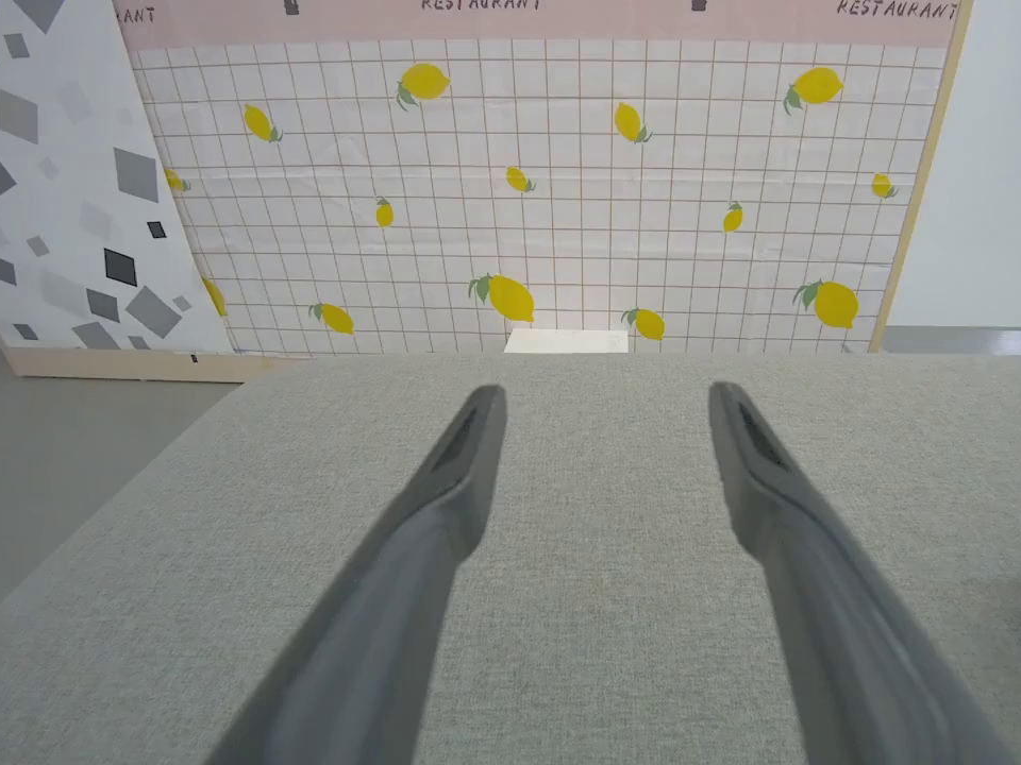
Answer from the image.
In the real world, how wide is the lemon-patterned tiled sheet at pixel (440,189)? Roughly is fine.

46 centimeters.

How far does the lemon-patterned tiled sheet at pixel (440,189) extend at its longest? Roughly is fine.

122 centimeters.

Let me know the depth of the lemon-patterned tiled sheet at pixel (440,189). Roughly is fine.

85 centimeters.

